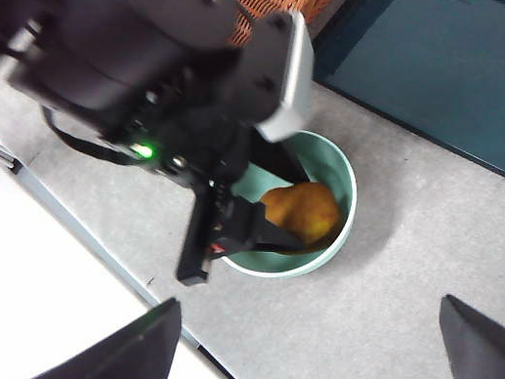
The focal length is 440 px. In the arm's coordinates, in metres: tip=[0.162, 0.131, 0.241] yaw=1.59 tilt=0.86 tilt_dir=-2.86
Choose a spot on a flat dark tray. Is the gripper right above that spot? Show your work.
Flat dark tray: pixel (470, 69)
Spot straight below the gripper: (398, 377)
Error right in the image ≈ 0.085 m
Error up in the image ≈ 0.250 m
Image right, in the arm's axes = (cos(yaw), sin(yaw)) = (cos(1.59), sin(1.59)) = (-0.019, 1.000)
Image up, in the arm's axes = (-sin(yaw), cos(yaw)) = (-1.000, -0.019)
Move = error right · image right + error up · image up = 0.085 · (-0.019, 1.000) + 0.250 · (-1.000, -0.019) = (-0.252, 0.080) m
Target = tip + move = (0.162, 0.131) + (-0.252, 0.080) = (-0.090, 0.211) m
Length of the move = √((-0.252)² + 0.080²) = 0.264 m
Lined up (within 0.02 m)? 0.264 ≥ 0.02, so no
